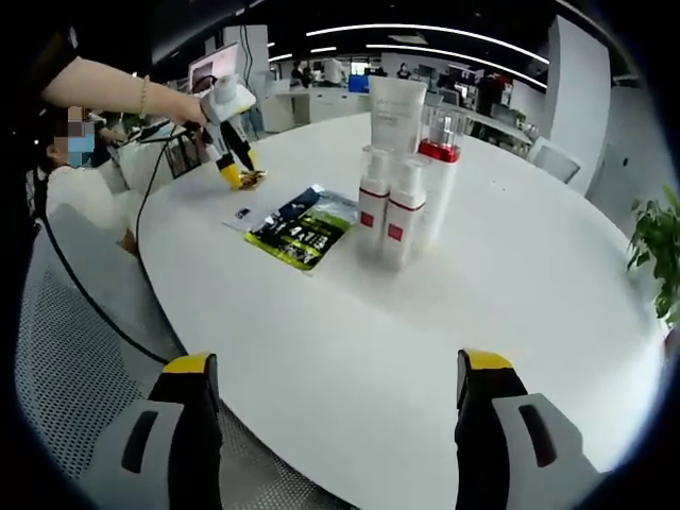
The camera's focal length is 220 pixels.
<question>Please give distance of the spot at pixel [330, 261] from the spot at pixel [208, 393]. I need it in centimeters.</question>
<answer>Estimated: 19.5 centimetres.</answer>
<question>Distance of the round white table at [351, 351] relative to the upright bottles at [403, 202]? I need it in centimeters.</question>
<answer>Close to 13.3 centimetres.</answer>
<question>From this vantage point, how far off is the spot at pixel [340, 259]? I need it in centimeters.</question>
<answer>That's 25.4 centimetres.</answer>
<question>What's the camera's distance to the spot at pixel [204, 311]? I need it in centimeters.</question>
<answer>Roughly 20.3 centimetres from the viewpoint.</answer>
